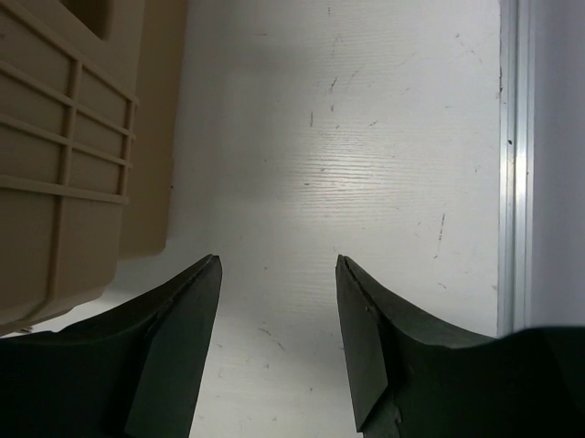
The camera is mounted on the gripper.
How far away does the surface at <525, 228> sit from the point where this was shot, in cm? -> 35.4 centimeters
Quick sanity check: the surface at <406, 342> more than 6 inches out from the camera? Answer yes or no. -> No
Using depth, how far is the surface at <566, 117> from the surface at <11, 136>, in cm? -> 43.3 centimeters
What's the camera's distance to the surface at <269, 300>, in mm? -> 380 millimeters
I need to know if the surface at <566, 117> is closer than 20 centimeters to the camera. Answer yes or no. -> No
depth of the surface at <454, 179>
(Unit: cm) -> 35.8 centimeters
